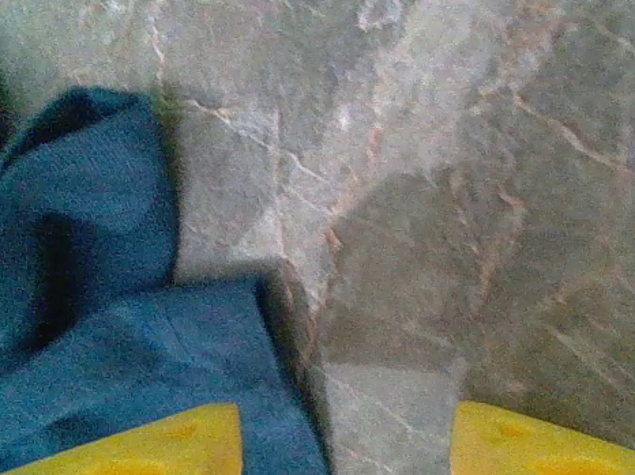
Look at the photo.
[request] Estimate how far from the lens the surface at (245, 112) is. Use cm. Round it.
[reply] 9 cm.
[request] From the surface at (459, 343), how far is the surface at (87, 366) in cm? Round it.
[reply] ~7 cm
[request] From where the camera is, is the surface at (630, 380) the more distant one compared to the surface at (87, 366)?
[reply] no
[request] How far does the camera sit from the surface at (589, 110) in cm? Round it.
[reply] It's about 7 cm away.
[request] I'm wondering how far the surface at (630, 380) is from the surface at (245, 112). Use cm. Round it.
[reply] Roughly 8 cm.
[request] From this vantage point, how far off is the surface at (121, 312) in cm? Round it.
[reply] About 11 cm from the camera.
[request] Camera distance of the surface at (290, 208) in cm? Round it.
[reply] That's 10 cm.
